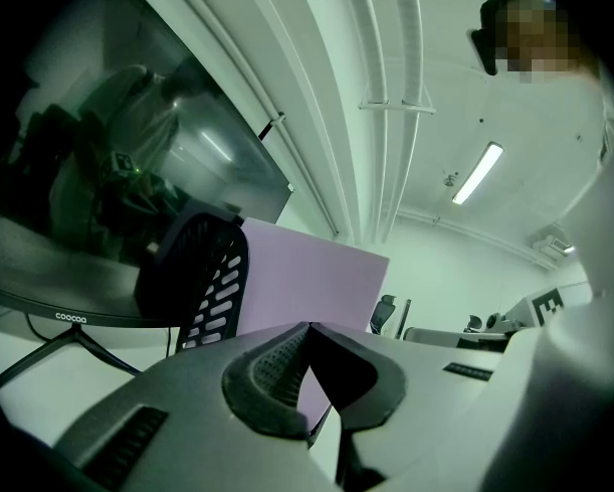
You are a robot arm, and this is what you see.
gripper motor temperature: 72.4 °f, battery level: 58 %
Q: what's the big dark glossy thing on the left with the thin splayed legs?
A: it's a tv or monitor screen on a stand.
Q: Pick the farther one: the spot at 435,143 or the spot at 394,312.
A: the spot at 394,312
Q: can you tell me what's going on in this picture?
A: it's a tilted wide-angle view from a gripper in a white room, with a large screen on the left, a black slotted object and a flat light purple panel in the middle, and pipes and a lit lamp on the ceiling.
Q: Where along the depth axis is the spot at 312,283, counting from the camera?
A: about 6.8 inches
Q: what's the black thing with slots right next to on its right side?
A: it's next to a flat light purple panel.
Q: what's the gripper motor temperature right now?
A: the gripper motor is at 72.4 °f.
